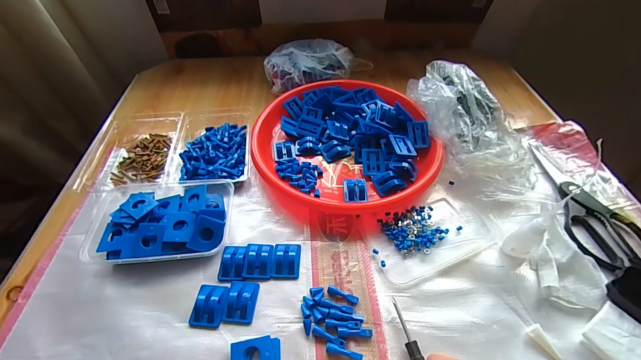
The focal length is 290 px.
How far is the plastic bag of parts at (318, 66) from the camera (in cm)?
60.9
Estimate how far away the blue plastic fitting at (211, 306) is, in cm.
32.7
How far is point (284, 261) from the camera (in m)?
0.35
